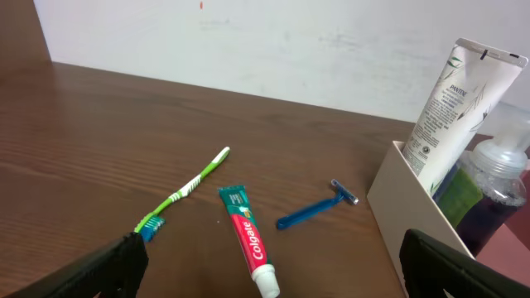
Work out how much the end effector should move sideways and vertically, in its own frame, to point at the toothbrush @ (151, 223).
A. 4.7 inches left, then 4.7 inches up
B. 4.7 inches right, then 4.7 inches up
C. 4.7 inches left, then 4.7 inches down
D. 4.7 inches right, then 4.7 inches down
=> C
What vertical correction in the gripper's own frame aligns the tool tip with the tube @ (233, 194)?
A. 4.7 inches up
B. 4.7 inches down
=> B
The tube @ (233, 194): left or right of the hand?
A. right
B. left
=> B
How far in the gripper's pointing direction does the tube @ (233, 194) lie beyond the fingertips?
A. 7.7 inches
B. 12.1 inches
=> A
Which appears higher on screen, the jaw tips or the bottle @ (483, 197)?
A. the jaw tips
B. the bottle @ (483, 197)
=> B
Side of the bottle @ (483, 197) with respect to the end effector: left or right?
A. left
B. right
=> B
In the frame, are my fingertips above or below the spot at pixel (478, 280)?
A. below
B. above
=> B
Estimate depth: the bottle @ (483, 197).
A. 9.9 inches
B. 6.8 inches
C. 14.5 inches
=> A
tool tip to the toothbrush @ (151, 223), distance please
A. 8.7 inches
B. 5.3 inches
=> A
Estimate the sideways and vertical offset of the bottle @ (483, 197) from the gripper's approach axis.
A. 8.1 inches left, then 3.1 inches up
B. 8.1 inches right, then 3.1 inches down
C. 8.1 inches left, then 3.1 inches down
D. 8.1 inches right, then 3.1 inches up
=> B
